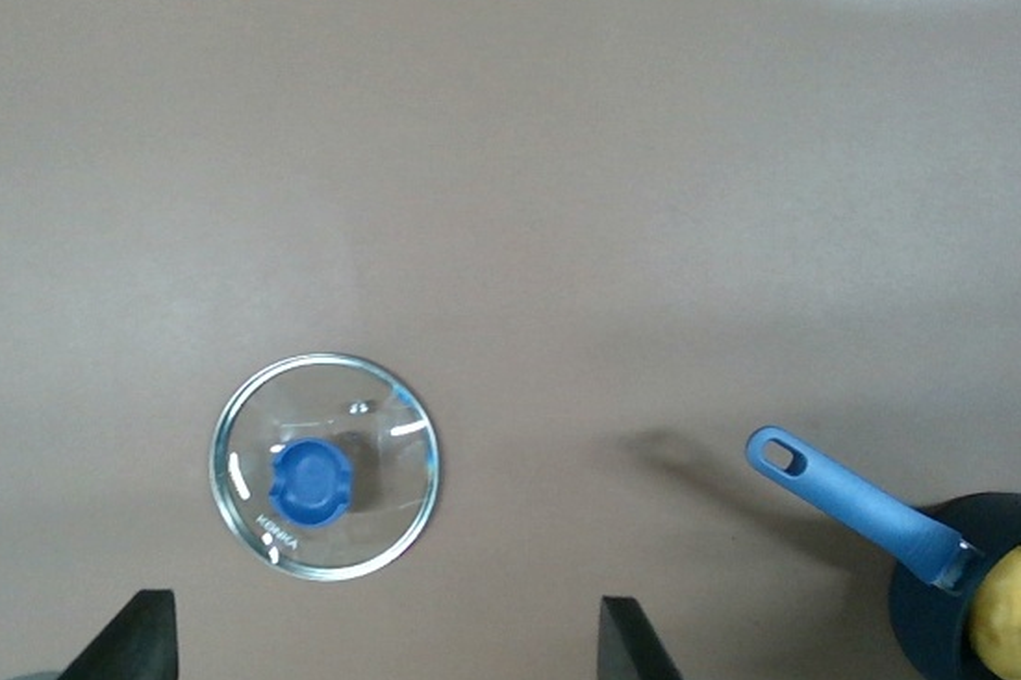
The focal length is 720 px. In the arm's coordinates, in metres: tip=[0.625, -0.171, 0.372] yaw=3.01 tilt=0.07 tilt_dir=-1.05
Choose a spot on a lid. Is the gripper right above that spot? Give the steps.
Lid: at (327, 465)
Where the gripper would land: (444, 433)
Error right in the image ≈ -0.079 m
Error up in the image ≈ -0.014 m
Image right, in the arm's axes = (cos(yaw), sin(yaw)) = (cos(3.01), sin(3.01)) = (-0.991, 0.131)
Image up, in the arm's axes = (-sin(yaw), cos(yaw)) = (-0.131, -0.991)
Move = error right × image right + error up × image up = -0.079 × (-0.991, 0.131) + (-0.014) × (-0.131, -0.991) = (0.080, 0.004) m
Target = tip + move = (0.625, -0.171) + (0.080, 0.004) = (0.705, -0.167) m
Distance to move = √(0.080² + 0.004²) = 0.080 m
Lined up (within 0.02 m)? 0.080 ≥ 0.02, so no
